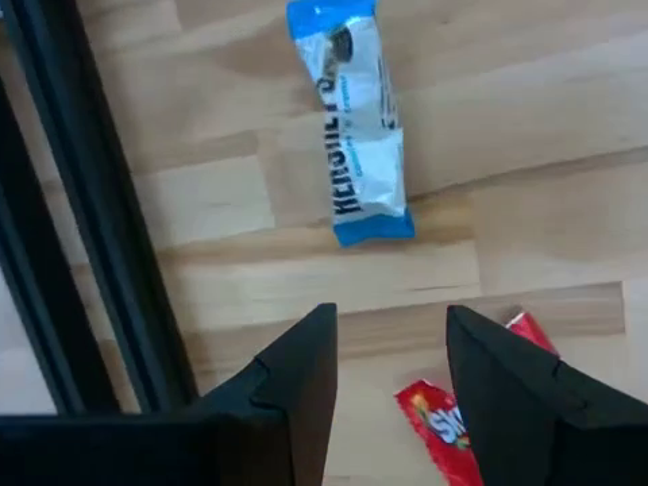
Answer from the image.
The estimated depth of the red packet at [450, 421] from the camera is 18 cm.
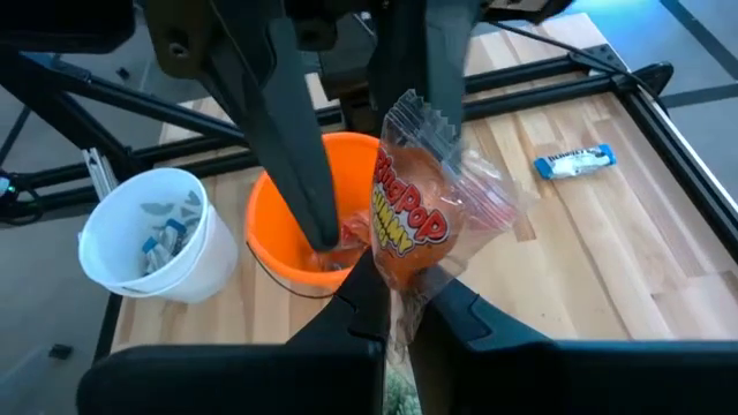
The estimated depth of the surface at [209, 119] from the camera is 50 cm.
